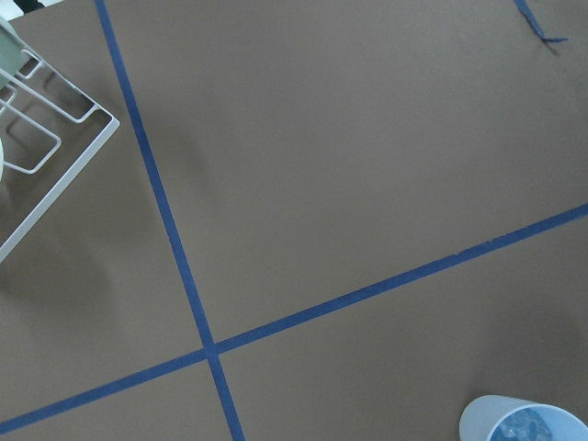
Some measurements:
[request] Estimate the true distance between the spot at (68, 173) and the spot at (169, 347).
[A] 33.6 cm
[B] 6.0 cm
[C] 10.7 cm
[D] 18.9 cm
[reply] D
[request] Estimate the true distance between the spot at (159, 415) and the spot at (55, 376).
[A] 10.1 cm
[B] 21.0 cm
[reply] A
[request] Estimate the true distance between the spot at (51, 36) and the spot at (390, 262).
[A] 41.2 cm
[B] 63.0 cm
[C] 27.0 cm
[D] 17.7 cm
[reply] A
